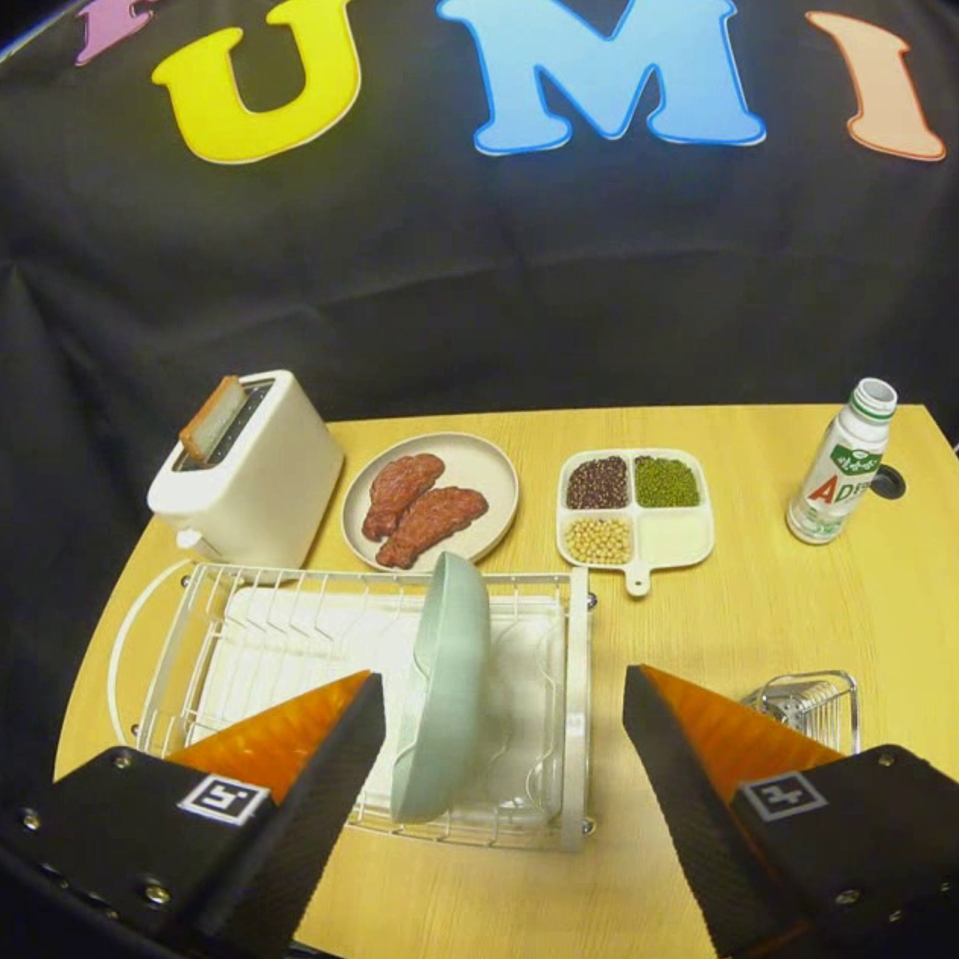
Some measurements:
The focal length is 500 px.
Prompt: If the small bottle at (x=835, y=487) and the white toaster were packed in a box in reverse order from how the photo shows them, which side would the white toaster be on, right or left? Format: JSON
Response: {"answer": "right"}

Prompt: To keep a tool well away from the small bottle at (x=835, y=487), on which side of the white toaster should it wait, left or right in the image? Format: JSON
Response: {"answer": "left"}

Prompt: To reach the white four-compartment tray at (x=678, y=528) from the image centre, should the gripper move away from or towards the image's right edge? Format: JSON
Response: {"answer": "towards"}

